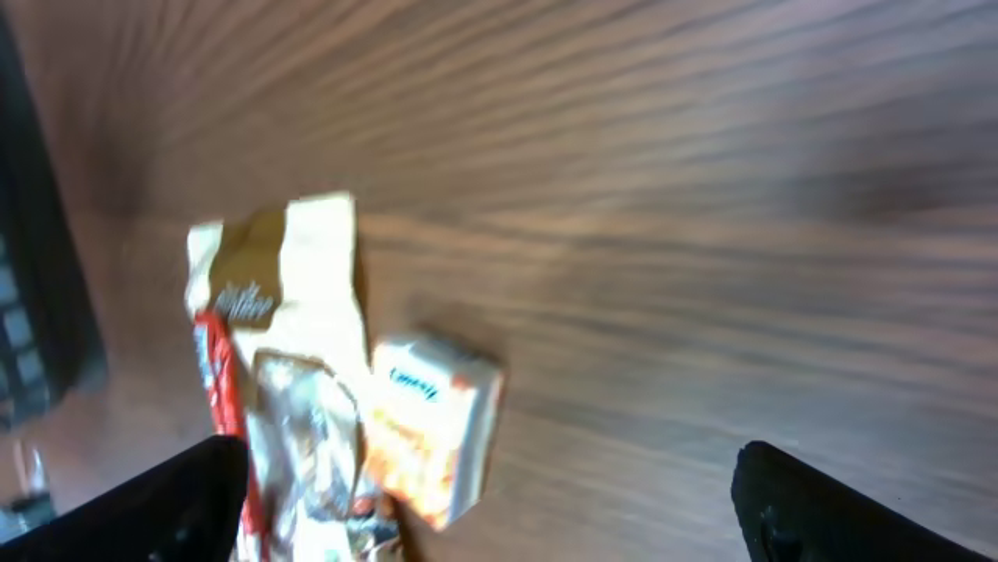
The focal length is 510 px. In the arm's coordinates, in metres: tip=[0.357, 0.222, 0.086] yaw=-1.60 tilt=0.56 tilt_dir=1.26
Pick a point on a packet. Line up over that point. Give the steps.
Packet: at (272, 259)
Going straight down, the gripper lands at: (639, 317)
Error right in the picture: about -0.184 m
Error up in the picture: about -0.002 m
Picture right, in the arm's axes = (cos(yaw), sin(yaw)) = (cos(-1.60), sin(-1.60)) = (-0.029, -1.000)
Picture up, in the arm's axes = (-sin(yaw), cos(yaw)) = (1.000, -0.029)
Move = error right * picture right + error up * picture up = -0.184 * (-0.029, -1.000) + (-0.002) * (1.000, -0.029) = (0.003, 0.184) m
Target = tip + move = (0.357, 0.222) + (0.003, 0.184) = (0.360, 0.406) m
Length of the move = sqrt(0.003^2 + 0.184^2) = 0.184 m
Already lined up (within 0.02 m)? 0.184 >= 0.02, so no
